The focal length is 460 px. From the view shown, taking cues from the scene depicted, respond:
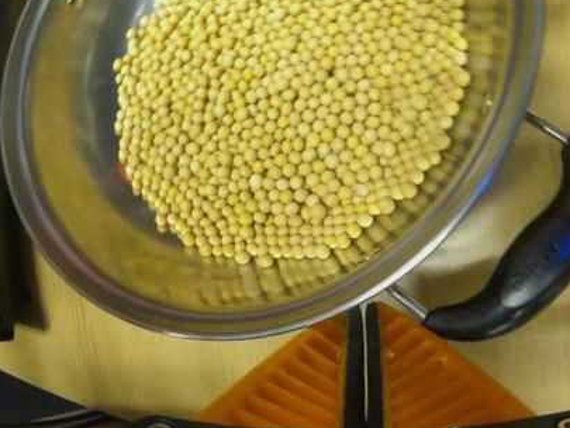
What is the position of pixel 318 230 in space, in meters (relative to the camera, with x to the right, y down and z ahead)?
(0.014, 0.008, 0.189)

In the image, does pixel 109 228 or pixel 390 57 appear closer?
pixel 390 57

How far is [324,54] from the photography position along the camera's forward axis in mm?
188

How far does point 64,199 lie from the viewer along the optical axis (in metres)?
0.219

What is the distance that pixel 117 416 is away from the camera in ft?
0.939

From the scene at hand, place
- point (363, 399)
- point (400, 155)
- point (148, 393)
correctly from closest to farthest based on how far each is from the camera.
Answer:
point (363, 399) < point (400, 155) < point (148, 393)

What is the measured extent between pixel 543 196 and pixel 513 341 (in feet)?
0.251

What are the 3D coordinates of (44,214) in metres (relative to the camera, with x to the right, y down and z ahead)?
(-0.123, 0.007, 0.209)

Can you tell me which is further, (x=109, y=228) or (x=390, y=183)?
(x=109, y=228)

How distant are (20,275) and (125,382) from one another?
13.4cm

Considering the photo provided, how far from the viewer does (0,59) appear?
0.925ft

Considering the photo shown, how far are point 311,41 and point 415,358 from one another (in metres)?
0.156

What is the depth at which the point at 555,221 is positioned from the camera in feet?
0.504

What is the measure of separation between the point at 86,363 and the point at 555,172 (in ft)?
1.075

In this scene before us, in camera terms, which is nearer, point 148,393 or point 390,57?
point 390,57

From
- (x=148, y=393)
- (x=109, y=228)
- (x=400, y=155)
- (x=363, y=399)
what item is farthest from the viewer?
(x=148, y=393)

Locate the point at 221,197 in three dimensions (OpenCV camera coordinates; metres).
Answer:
(-0.030, -0.008, 0.211)

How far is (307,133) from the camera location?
19.2cm

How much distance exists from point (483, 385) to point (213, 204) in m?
0.151

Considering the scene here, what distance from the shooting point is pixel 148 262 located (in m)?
0.204

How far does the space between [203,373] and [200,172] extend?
0.134m

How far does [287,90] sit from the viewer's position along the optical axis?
0.646 feet

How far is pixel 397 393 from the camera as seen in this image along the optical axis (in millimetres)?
102
